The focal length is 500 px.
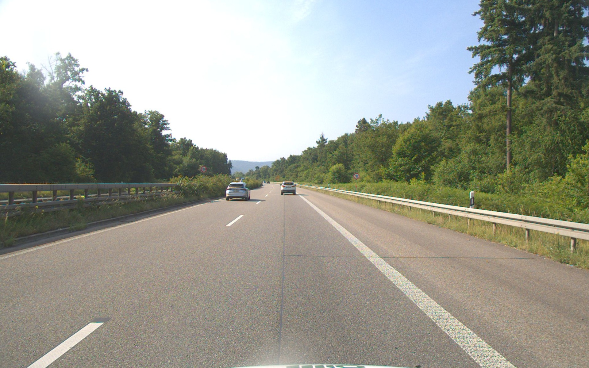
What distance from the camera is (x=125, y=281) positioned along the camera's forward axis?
779 cm

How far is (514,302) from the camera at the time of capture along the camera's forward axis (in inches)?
259

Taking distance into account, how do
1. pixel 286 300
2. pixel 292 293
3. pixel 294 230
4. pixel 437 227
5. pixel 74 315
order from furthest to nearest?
pixel 437 227
pixel 294 230
pixel 292 293
pixel 286 300
pixel 74 315

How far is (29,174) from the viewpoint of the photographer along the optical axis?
2343 inches

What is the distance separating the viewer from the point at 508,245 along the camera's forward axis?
41.7 feet

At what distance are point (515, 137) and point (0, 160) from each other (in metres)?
55.7

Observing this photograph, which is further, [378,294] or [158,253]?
[158,253]

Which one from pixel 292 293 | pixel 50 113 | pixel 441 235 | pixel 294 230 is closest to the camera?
pixel 292 293

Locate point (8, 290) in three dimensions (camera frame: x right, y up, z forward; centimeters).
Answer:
(-413, -148, 704)

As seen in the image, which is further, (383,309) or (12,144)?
(12,144)

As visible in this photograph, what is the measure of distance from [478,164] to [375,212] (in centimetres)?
3826

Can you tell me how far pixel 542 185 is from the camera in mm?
24807

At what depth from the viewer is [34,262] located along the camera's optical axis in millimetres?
9423

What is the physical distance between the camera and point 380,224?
18763mm

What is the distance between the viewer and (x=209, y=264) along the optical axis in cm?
922

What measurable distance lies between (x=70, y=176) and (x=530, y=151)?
6188 centimetres

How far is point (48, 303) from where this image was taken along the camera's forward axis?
6.23 m

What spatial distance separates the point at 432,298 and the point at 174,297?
3494 mm

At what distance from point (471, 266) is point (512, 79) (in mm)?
59761

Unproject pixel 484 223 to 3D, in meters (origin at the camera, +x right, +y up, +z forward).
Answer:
(5.71, -1.26, 15.31)

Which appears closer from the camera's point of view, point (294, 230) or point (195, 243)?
point (195, 243)

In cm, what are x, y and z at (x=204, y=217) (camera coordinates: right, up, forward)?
(-409, -150, 2124)

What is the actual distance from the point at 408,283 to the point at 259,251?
4270 millimetres
